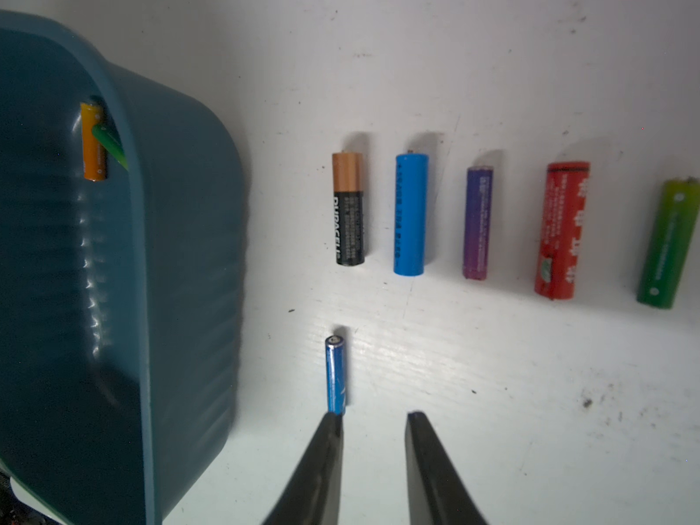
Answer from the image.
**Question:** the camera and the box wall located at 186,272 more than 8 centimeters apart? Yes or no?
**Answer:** Yes

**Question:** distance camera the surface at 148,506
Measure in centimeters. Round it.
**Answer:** Roughly 14 centimeters

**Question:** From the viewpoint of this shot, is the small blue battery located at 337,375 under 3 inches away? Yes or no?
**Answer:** No

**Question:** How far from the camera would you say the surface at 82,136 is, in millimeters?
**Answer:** Roughly 188 millimeters

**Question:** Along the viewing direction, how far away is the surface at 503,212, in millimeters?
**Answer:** Roughly 120 millimeters

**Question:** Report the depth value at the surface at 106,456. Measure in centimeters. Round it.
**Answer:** Roughly 21 centimeters

